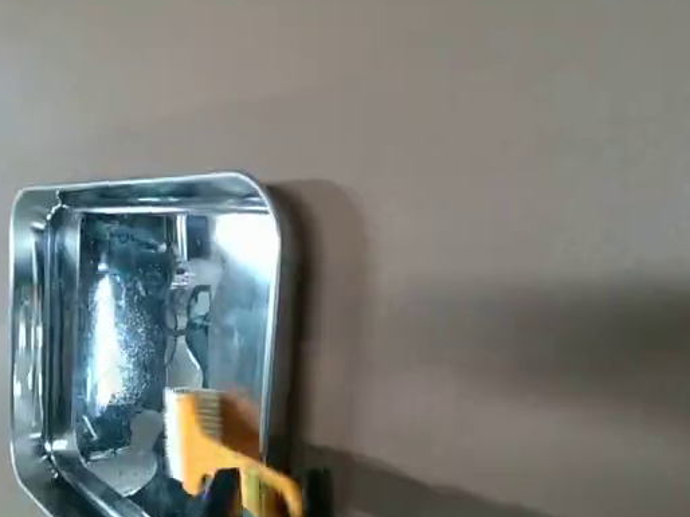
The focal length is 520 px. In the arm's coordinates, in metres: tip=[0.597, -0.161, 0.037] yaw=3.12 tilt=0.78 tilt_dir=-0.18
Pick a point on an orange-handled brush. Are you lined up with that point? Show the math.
Orange-handled brush: at (199, 450)
Where the gripper would land if lowered straight down: (275, 490)
Error right in the picture ≈ -0.052 m
Error up in the picture ≈ 0.001 m
Picture right, in the arm's axes = (cos(yaw), sin(yaw)) = (cos(3.12), sin(3.12)) = (-1.000, 0.022)
Picture up, in the arm's axes = (-sin(yaw), cos(yaw)) = (-0.022, -1.000)
Move = error right × picture right + error up × picture up = -0.052 × (-1.000, 0.022) + 0.001 × (-0.022, -1.000) = (0.052, -0.002) m
Target = tip + move = (0.597, -0.161) + (0.052, -0.002) = (0.649, -0.163) m
Length of the move = √(0.052² + (-0.002)²) = 0.052 m
Lined up (within 0.02 m)? 0.052 ≥ 0.02, so no
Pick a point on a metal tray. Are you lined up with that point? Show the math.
Metal tray: at (148, 285)
Where the gripper would land if lowered straight down: (275, 490)
Error right in the picture ≈ -0.135 m
Error up in the picture ≈ 0.066 m
Picture right, in the arm's axes = (cos(yaw), sin(yaw)) = (cos(3.12), sin(3.12)) = (-1.000, 0.022)
Picture up, in the arm's axes = (-sin(yaw), cos(yaw)) = (-0.022, -1.000)
Move = error right × picture right + error up × picture up = -0.135 × (-1.000, 0.022) + 0.066 × (-0.022, -1.000) = (0.134, -0.069) m
Target = tip + move = (0.597, -0.161) + (0.134, -0.069) = (0.731, -0.230) m
Length of the move = √(0.134² + (-0.069)²) = 0.151 m
Lined up (within 0.02 m)? 0.151 ≥ 0.02, so no
